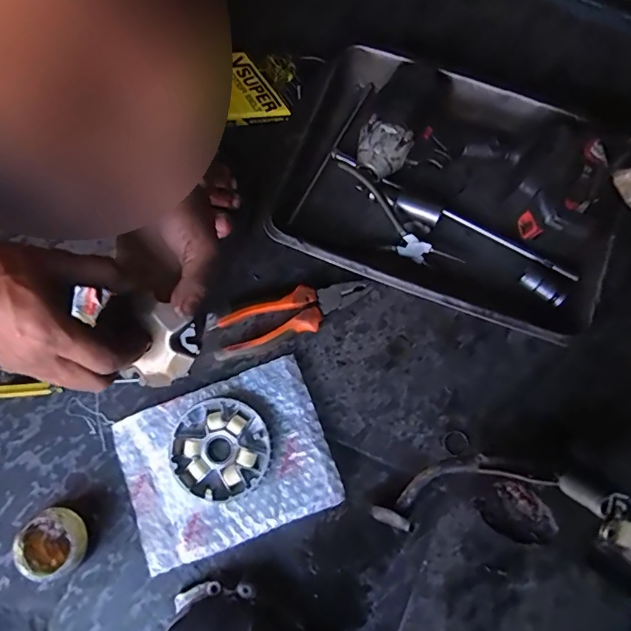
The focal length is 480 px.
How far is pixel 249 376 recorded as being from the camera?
0.479 m

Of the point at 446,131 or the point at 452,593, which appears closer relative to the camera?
the point at 452,593

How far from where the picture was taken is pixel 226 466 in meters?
0.448

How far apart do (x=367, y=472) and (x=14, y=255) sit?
0.355 meters

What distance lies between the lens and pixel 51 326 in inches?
11.88

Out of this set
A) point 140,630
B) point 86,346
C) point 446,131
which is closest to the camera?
point 86,346

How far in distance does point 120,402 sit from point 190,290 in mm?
201

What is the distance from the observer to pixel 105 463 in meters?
0.474

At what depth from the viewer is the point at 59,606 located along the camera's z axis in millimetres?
448

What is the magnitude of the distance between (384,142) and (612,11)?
32.2 centimetres

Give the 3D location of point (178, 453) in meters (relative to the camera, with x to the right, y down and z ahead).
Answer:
(-0.130, 0.131, 0.453)

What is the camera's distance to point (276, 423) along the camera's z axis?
471 millimetres

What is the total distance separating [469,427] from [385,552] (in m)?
0.146

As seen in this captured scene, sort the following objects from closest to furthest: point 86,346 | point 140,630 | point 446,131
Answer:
1. point 86,346
2. point 140,630
3. point 446,131

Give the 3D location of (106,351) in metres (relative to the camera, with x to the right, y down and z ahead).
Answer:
(-0.143, 0.025, 0.325)

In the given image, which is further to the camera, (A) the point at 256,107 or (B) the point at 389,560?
(A) the point at 256,107

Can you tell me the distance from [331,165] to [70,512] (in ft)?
1.425

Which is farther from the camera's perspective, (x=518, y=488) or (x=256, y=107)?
(x=256, y=107)

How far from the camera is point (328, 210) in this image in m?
0.533

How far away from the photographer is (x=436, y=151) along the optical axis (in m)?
0.492

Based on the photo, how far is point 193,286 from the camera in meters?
0.355

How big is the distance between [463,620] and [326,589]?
0.130m

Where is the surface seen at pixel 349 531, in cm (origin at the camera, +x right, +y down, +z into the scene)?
(3.3, 20.9, 46.1)
